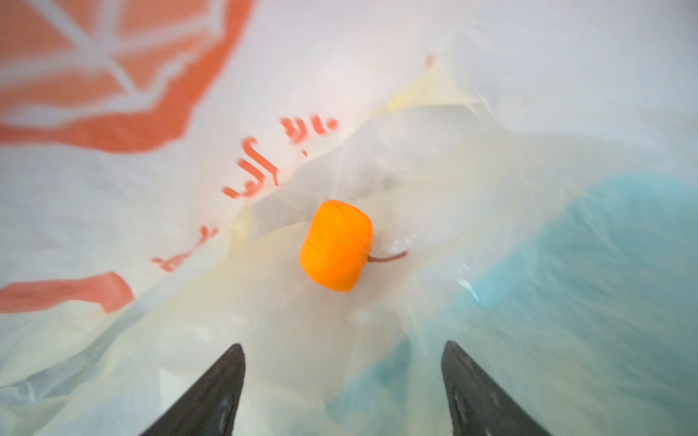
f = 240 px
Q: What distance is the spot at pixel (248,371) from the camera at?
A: 157 millimeters
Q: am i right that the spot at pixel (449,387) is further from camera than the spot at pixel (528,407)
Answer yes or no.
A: No
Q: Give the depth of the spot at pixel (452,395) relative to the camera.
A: 86 millimeters
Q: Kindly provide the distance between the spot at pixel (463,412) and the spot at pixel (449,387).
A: 8 millimeters
